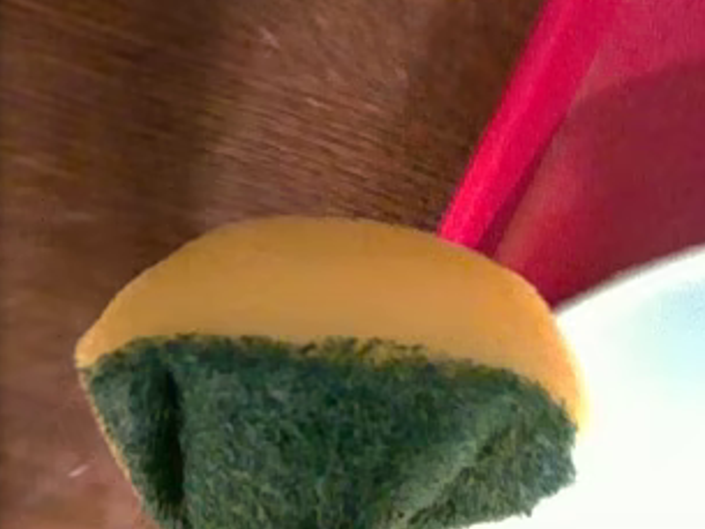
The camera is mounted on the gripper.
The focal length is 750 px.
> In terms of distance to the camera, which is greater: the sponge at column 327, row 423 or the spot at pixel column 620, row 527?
That would be the spot at pixel column 620, row 527.
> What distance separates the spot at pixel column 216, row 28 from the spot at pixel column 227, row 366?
About 9 centimetres, straight-line.
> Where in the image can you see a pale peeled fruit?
I'd need a view that shows the pale peeled fruit, and this one doesn't.
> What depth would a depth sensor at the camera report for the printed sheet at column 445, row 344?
There isn't a printed sheet in this view.
